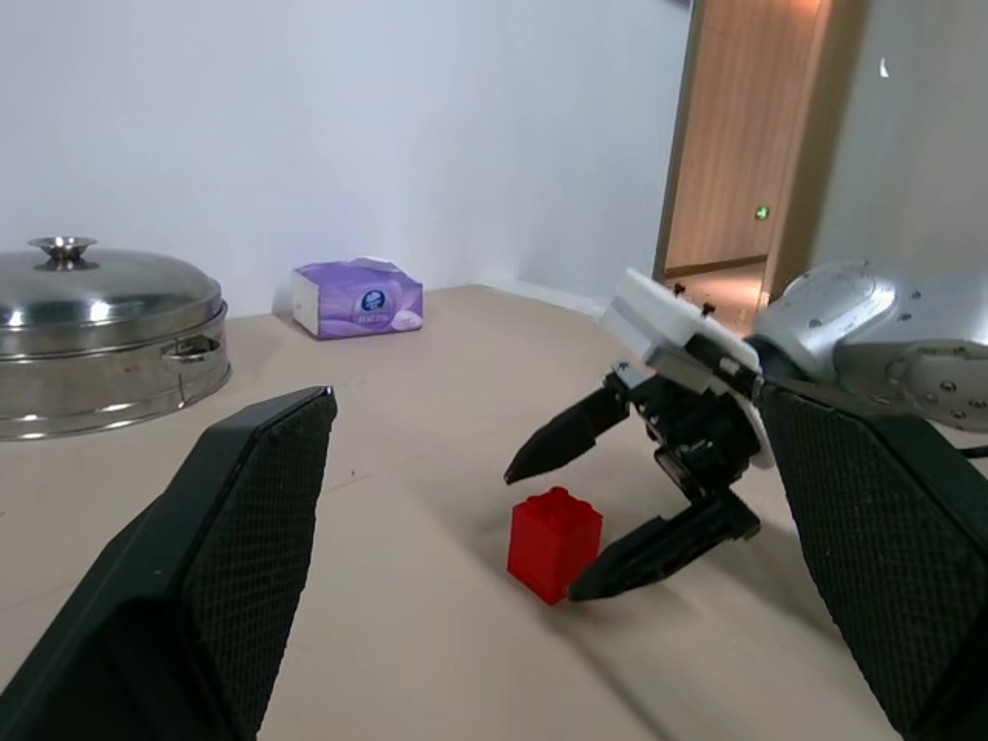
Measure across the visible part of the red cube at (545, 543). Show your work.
True size ≈ 4.8 cm
Edges: (518, 578), (581, 500)
Apparent size = √((581 - 518)² + (578 - 500)²) = 100 px
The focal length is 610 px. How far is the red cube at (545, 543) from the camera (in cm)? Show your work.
Distance = focal length · true size / apparent size = 610 · 4.8 / 100 = 29.3 cm
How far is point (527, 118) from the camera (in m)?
0.920
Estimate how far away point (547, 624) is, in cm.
26.6
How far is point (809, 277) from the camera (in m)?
0.303
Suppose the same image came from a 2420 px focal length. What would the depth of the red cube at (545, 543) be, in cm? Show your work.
Distance = focal length · true size / apparent size = 2420 · 4.8 / 100 = 116.2 cm
